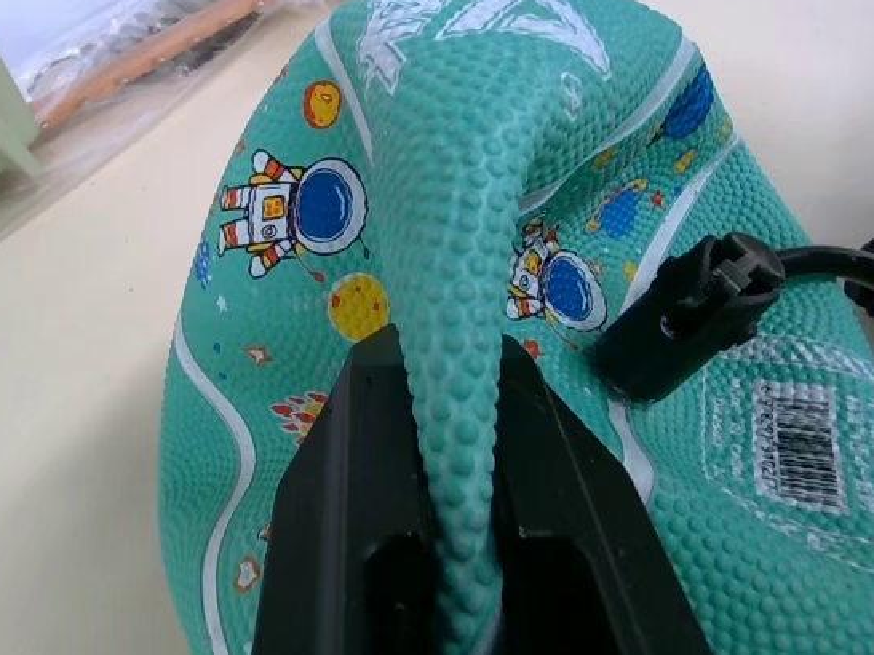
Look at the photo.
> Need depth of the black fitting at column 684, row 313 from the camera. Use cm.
Close to 11.3 cm.
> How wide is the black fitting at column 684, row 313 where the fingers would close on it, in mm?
18 mm
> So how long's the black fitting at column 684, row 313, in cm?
Around 3.8 cm, longest side.
